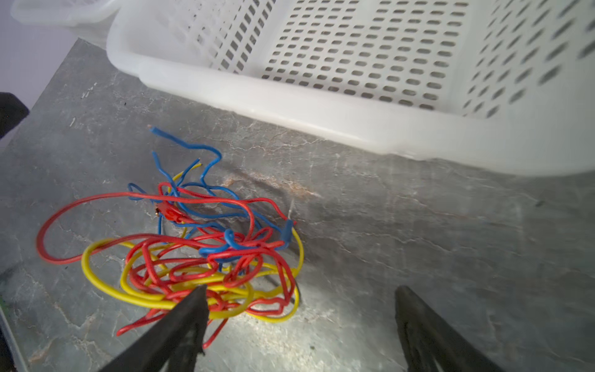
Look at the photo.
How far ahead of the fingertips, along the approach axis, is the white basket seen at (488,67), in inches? Approximately 3.3 in.
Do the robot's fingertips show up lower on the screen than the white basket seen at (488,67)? Yes.
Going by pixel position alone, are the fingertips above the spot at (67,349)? Yes.
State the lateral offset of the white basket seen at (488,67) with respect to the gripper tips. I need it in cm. 12.0 cm right.
